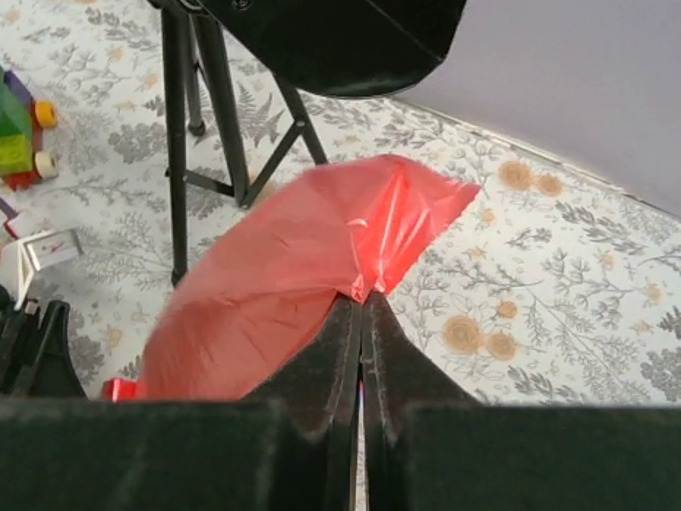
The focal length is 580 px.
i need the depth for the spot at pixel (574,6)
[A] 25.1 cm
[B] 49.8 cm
[B] 49.8 cm
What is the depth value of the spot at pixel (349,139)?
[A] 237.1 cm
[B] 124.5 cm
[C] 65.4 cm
[C] 65.4 cm
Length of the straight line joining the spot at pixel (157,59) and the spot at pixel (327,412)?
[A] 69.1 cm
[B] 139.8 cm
[A] 69.1 cm
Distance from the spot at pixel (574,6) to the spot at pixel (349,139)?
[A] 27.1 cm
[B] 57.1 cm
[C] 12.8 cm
[A] 27.1 cm
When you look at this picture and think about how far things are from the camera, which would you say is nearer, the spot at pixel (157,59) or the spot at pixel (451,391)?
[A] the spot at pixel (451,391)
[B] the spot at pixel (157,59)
[A] the spot at pixel (451,391)
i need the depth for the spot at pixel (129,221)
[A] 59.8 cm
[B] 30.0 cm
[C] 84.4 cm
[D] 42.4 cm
[A] 59.8 cm
